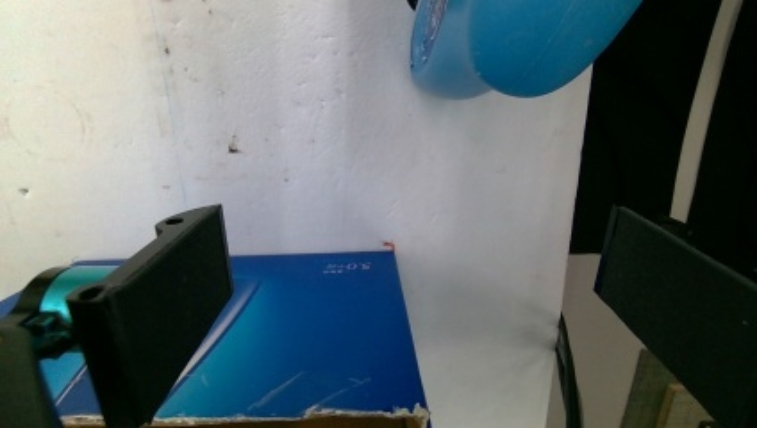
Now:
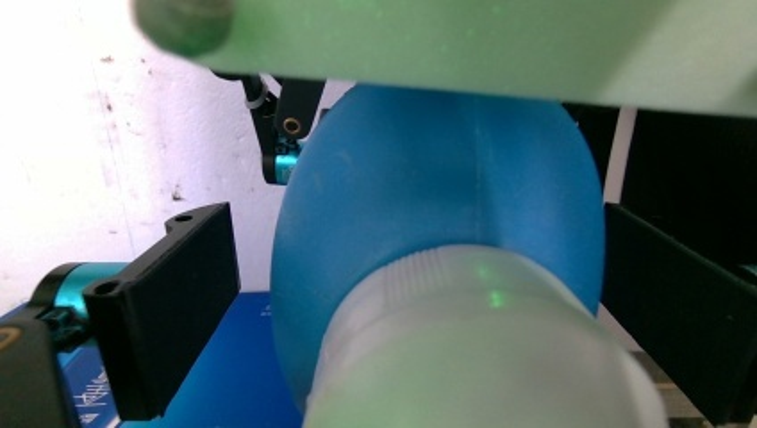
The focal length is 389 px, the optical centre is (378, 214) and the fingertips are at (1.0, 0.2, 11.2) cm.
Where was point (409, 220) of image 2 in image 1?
out of view
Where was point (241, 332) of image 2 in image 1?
[305, 288]
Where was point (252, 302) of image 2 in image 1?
[310, 263]
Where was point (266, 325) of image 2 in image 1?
[333, 281]
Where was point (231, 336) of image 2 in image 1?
[288, 290]
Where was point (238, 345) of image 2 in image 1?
[298, 298]
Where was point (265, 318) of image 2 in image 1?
[328, 275]
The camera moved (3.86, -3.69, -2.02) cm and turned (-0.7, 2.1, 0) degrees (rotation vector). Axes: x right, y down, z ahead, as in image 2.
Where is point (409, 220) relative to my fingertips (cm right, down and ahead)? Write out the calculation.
In image 1: out of view, so can't triangulate
Depth ≈ 6.3 cm
Right of the camera = (x − centre x) × depth / focal length = (409 − 378) × 6.3 / 389 = 0.5 cm
Down from the camera = (y − centre y) × depth / focal length = (220 − 214) × 6.3 / 389 = 0.1 cm
From the fingertips = (right, down, depth) − fingertips = (0.5, 0.1, 6.3) − (1.0, 0.2, 11.2) = (-0.5, -0.1, -4.9) cm
Between the fingers? maybe
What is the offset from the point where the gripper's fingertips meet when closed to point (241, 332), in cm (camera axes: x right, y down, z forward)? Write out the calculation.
In image 1: (305, 288)
Lens distortion: small
Corrected for the turn = (305, 288) rotated by (0.7, -2.1, 0) degrees = (290, 284)
Disparity in x = 290 − 241 = 49 px
Pixels from centre = 290 − 378 = -88 px
Depth = (focal length × move right − pixels from centre × move ahead) / disparity = (389 × 3.86 − (-88) × (-2.02)) / 49 = (1501.54 − 177.76) / 49 = 1323.78 / 49 = 27.0 cm
Right of the camera = (x − centre x) × depth / focal length = (241 − 378) × 27.0 / 389 = -9.5 cm
Down from the camera = (y − centre y) × depth / focal length = (332 − 214) × 27.0 / 389 = 8.2 cm
From the fingertips = (right, down, depth) − fingertips = (-9.5, 8.2, 27.0) − (1.0, 0.2, 11.2) = (-10.5, 8.0, 15.8) cm
Between the fingers? no
